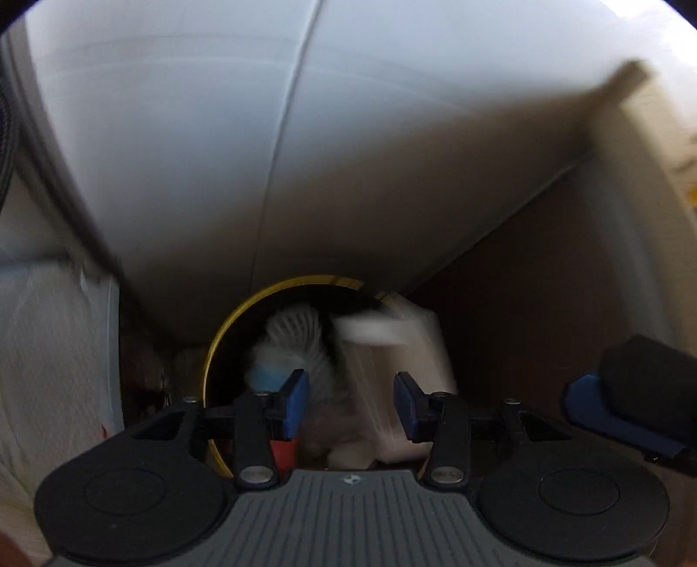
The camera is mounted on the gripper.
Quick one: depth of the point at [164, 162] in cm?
18.0 cm
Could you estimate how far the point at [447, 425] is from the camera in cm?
8.5 cm
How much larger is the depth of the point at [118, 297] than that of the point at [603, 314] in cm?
9.2 cm
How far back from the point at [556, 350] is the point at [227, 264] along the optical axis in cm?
9.8 cm
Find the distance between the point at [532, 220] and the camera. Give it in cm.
25.3 cm
